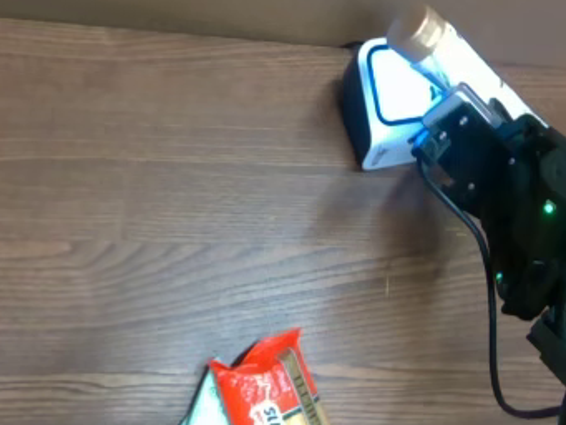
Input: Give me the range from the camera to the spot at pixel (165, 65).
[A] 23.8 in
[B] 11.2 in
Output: [A]
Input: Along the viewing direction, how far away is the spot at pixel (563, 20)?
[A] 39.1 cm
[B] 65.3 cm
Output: [B]
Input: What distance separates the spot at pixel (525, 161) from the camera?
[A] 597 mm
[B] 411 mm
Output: [B]
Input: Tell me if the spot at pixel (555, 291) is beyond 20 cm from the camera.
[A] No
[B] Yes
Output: [B]
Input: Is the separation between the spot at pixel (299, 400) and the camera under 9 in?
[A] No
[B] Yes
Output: [A]
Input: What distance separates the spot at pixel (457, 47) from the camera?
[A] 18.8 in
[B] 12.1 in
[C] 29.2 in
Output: [A]
